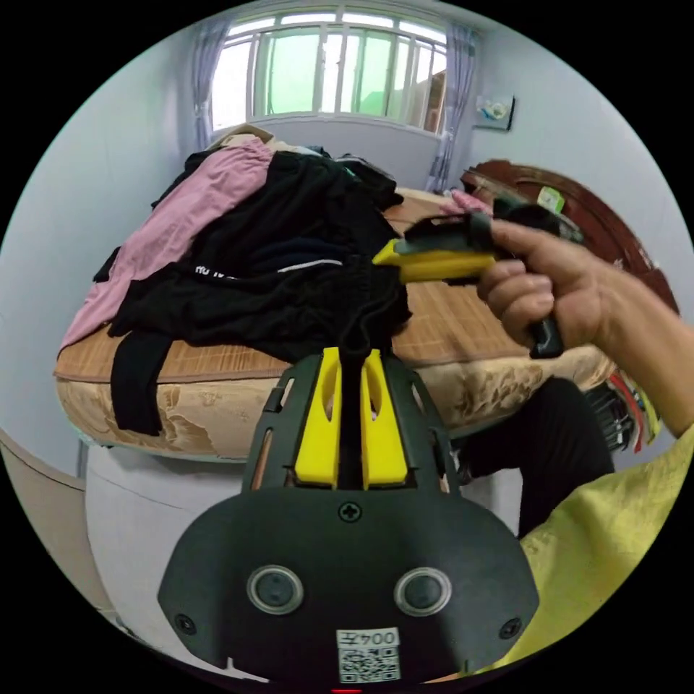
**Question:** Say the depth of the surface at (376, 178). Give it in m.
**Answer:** Depth: 1.072 m.

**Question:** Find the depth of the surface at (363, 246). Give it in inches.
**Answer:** About 28.3 in.

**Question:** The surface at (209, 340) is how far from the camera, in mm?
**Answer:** Somewhere near 435 mm.

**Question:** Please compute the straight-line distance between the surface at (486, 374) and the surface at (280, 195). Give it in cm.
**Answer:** Roughly 82.3 cm.

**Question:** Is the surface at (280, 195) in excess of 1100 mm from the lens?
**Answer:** No

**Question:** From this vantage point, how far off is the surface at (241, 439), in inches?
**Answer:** About 16.6 in.

